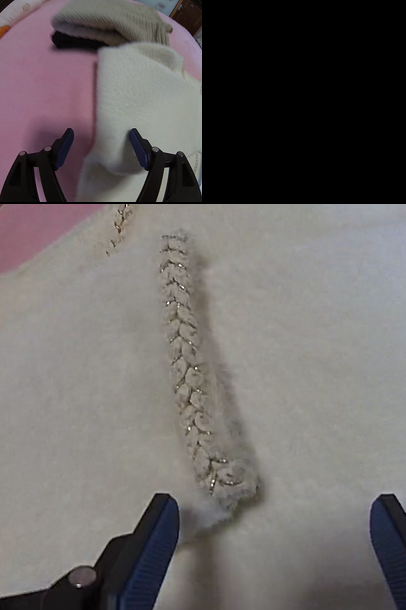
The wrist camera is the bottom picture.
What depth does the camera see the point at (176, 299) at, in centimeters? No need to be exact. About 17 cm from the camera.
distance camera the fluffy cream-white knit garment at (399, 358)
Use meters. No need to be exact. About 0.14 m.
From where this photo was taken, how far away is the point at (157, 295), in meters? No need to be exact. Looks like 0.17 m.
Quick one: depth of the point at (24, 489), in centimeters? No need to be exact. The depth is 17 cm.
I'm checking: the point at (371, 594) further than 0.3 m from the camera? No
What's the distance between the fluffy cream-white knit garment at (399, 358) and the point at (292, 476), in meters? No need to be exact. ~0.06 m
